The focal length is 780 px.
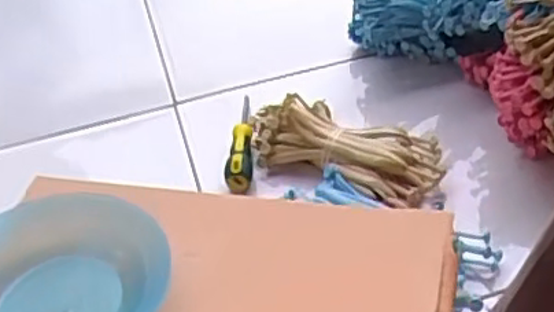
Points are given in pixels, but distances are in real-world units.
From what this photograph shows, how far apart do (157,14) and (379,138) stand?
0.693 m

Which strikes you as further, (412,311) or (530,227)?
(530,227)

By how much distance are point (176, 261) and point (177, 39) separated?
1.023 meters

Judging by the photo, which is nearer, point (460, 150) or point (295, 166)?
point (295, 166)

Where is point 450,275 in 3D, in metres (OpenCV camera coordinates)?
(0.097, 0.066, 0.429)

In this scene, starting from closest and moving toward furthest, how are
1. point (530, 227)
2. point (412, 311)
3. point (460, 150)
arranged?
point (412, 311), point (530, 227), point (460, 150)

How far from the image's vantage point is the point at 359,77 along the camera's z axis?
1.004 m

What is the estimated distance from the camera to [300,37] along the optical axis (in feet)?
4.926

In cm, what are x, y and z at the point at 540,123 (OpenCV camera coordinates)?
(26.0, -3.2, 75.1)

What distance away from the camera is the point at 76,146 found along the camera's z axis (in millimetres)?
1006

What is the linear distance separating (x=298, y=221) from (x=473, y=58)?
0.485m

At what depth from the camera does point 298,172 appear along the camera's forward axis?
828 mm

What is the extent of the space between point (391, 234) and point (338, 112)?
1.942 ft

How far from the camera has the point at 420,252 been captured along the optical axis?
43.9cm

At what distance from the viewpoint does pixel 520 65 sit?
2.465 feet

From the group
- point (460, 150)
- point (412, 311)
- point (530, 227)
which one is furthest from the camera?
point (460, 150)

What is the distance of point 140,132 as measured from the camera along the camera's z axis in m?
0.986

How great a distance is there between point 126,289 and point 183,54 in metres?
1.052

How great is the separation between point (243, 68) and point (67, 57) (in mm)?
326

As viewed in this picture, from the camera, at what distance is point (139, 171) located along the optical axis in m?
1.039

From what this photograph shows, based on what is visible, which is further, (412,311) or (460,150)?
(460,150)

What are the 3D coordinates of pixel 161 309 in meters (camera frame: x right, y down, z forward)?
(-0.063, 0.085, 0.441)

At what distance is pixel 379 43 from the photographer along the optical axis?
0.922 metres
